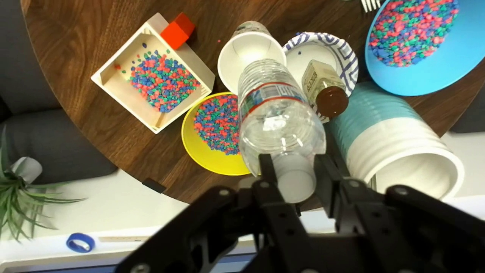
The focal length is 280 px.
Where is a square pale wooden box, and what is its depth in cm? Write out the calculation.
Location: (197, 70)
Edges: (126, 109), (188, 46)
Size in pixels = √((188 - 126)² + (109 - 46)²) = 88 px
Actual size ≈ 14.4 cm
Distance = focal length × actual size / size in pixels = 280 × 14.4 / 88 = 45.8 cm
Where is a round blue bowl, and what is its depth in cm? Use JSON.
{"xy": [451, 56], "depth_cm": 43.5}
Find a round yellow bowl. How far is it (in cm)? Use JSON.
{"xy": [200, 155], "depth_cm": 52.6}
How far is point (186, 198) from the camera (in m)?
0.678
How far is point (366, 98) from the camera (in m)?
0.451
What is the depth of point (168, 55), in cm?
46.0
